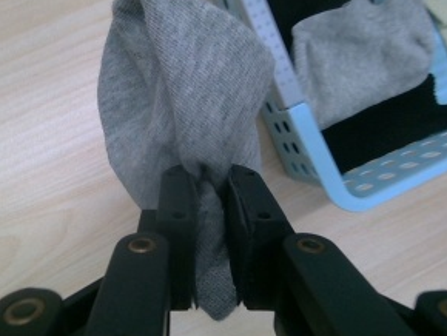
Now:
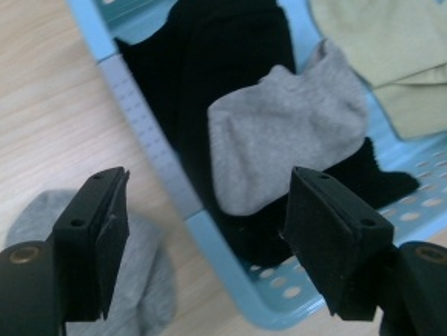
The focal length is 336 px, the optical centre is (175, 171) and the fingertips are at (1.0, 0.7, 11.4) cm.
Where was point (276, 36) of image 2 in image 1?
out of view
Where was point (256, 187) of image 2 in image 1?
[328, 105]
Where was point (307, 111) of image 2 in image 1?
[381, 41]
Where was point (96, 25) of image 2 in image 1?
out of view
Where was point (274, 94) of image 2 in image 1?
[357, 19]
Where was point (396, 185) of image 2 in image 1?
out of view
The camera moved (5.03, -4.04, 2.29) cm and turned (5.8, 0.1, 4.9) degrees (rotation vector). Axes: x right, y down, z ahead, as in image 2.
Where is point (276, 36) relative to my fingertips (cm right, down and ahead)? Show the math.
Match in image 1: out of view, so can't triangulate
Estimated depth ~ 22.7 cm
Right of the camera = (x - centre x) * depth / focal length = (276 - 175) * 22.7 / 336 = 6.8 cm
Down from the camera = (y - centre y) * depth / focal length = (36 - 171) * 22.7 / 336 = -9.1 cm
Offset = (right, down, depth) - fingertips = (6.8, -9.1, 22.7) - (1.0, 0.7, 11.4) = (5.8, -9.8, 11.3) cm
Between the fingers? no
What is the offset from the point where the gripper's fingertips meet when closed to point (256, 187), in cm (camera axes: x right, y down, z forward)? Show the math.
Match in image 1: (328, 105)
Lens distortion: small
Corrected for the turn = (328, 105) rotated by (-5.8, -0.1, -4.9) degrees = (320, 127)
Disparity in x = 320 - 256 = 64 px
Pixels from centre = 320 - 175 = 145 px
Depth = (focal length * move right - pixels from centre * move ahead) / disparity = (336 * 5.03 - 145 * 2.29) / 64 = (1690.08 - 332.05) / 64 = 1358.03 / 64 = 21.2 cm
Right of the camera = (x - centre x) * depth / focal length = (256 - 175) * 21.2 / 336 = 5.1 cm
Down from the camera = (y - centre y) * depth / focal length = (187 - 171) * 21.2 / 336 = 1.0 cm
Offset = (right, down, depth) - fingertips = (5.1, 1.0, 21.2) - (1.0, 0.7, 11.4) = (4.1, 0.3, 9.8) cm
Between the fingers? no
